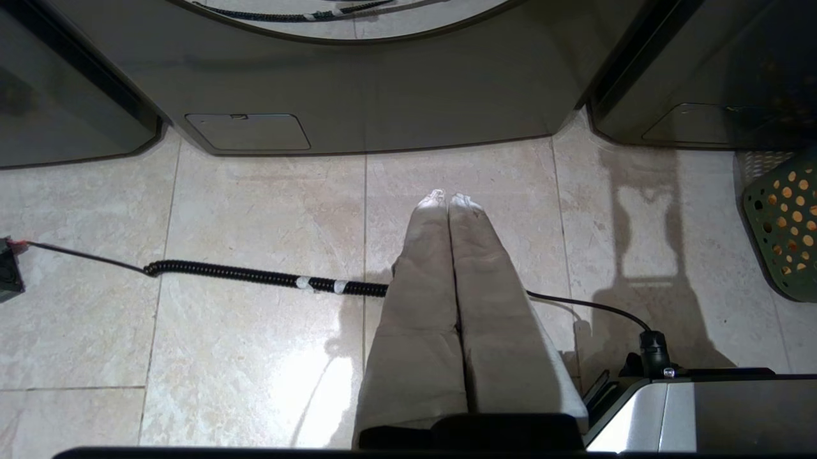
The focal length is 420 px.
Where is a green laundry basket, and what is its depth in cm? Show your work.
Location: (781, 195)
Opposite edges: (779, 166), (779, 291)
Size in pixels = 291 - 166 = 125 px
True size ≈ 19.4 cm
Distance from the camera = focal length · true size / size in pixels = 420 · 19.4 / 125 = 65.2 cm
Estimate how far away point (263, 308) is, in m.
0.660
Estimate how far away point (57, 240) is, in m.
0.686
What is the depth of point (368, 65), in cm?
49.3
